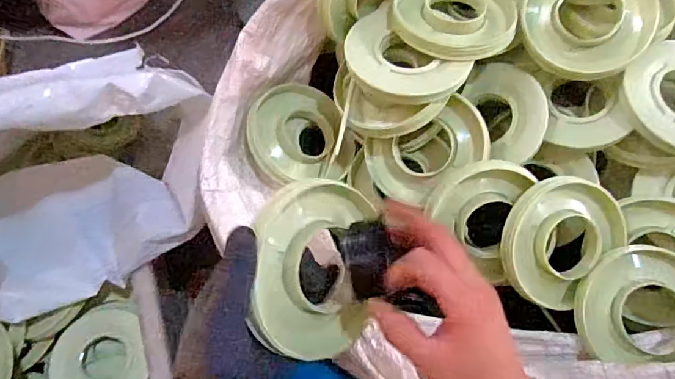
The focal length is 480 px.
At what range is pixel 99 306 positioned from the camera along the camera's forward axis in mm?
743

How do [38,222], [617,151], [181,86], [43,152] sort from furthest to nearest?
[43,152] > [38,222] > [181,86] > [617,151]

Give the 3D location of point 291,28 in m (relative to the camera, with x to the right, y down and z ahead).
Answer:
(-0.051, -0.178, 0.521)

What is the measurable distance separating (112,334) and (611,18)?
788mm

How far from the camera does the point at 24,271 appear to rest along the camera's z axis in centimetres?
66.5

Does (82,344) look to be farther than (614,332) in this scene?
Yes

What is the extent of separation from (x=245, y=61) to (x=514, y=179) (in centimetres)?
30.7

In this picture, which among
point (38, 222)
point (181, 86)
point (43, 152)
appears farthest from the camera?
point (43, 152)

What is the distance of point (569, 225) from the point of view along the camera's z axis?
51.1cm

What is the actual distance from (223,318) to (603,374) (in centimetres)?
33.5

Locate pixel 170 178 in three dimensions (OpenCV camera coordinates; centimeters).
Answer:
(-21.7, -1.6, 63.6)

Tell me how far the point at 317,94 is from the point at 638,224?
0.391 meters

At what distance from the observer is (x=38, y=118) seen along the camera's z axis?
19.93 inches

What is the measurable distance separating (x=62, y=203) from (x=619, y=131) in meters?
0.703

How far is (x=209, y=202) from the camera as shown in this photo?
49.1 centimetres

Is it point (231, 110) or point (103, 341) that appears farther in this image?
point (103, 341)

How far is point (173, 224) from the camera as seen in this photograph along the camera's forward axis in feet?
2.049

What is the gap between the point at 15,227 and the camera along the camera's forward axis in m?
0.667

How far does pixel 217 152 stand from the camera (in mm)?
511

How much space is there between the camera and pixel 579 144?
0.488 meters

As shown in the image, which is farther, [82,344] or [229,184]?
[82,344]

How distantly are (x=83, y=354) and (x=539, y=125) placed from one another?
689 mm

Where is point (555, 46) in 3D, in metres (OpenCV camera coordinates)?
(0.231, -0.152, 0.488)
